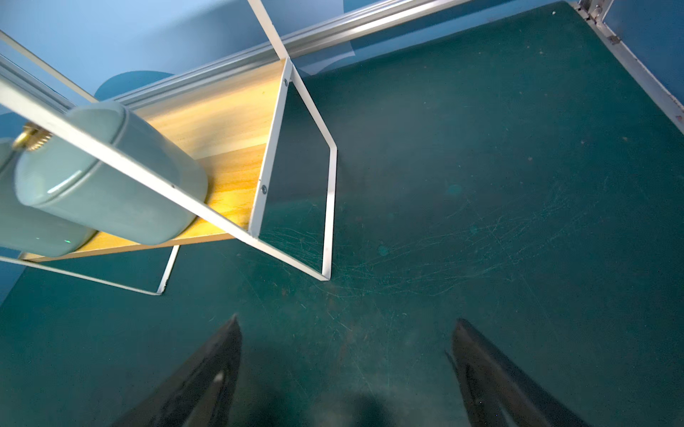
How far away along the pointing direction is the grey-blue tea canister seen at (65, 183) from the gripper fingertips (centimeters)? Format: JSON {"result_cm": 6.7}
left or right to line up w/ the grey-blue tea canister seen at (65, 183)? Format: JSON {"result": "left"}
